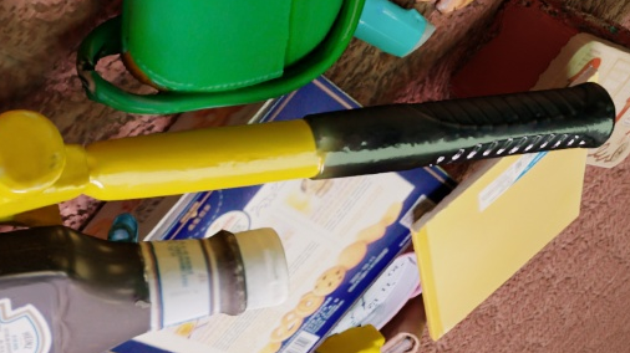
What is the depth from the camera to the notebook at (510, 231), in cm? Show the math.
Edge pixels: (423, 300), (587, 149)
Real size parallel to the image plane ≈ 14.4 cm
Size in pixels = √((587 - 423)² + (300 - 149)²) = 223 px
Focal length ≈ 1140 px
Distance = focal length · real size / size in pixels = 1140 · 14.4 / 223 = 73.6 cm
